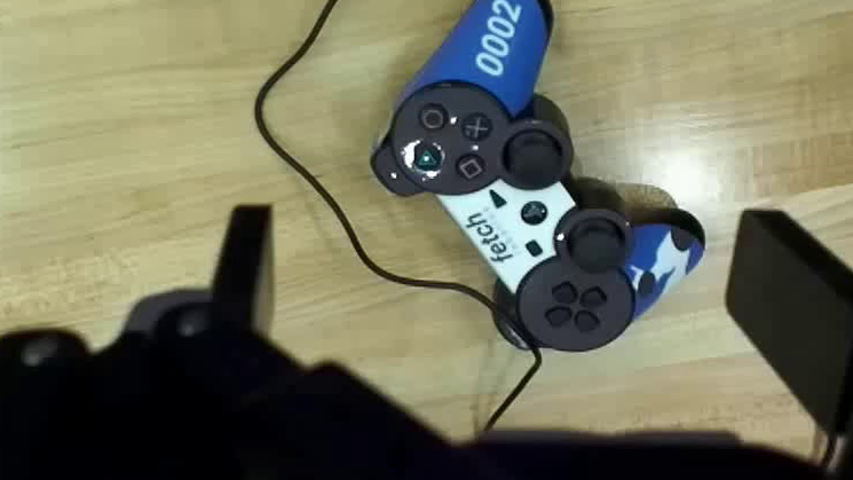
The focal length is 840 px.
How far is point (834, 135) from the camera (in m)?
0.372
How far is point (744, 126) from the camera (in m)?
0.370
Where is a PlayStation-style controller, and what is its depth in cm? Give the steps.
Pixel: (586, 253)
Endpoints: (432, 56), (661, 294)
Apparent size = sqrt((661 - 432)**2 + (294 - 56)**2) = 330 px
True size ~ 13.9 cm
Distance from the camera = focal length * true size / apparent size = 840 * 13.9 / 330 = 35.4 cm
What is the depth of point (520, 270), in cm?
34.4
